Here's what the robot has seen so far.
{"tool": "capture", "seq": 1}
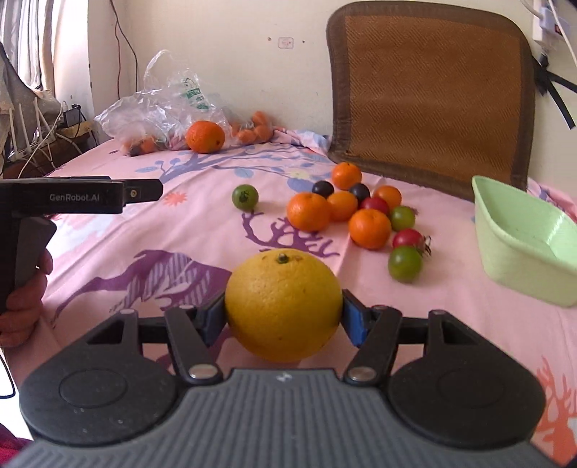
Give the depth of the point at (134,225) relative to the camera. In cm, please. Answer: 26.4 cm
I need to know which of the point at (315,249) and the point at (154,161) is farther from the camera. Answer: the point at (154,161)
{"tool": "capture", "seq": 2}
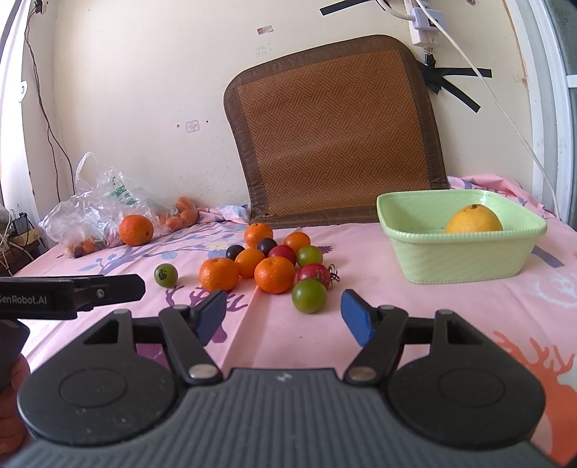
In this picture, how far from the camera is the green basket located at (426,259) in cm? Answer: 19.7 cm
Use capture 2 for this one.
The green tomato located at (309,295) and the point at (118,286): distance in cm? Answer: 13.8 cm
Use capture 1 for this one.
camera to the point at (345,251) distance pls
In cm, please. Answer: 22.1 cm
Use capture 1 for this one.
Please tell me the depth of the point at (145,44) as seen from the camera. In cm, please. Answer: 57.6 cm
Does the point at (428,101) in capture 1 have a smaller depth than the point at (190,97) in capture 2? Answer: yes
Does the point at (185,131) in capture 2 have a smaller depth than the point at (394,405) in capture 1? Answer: no
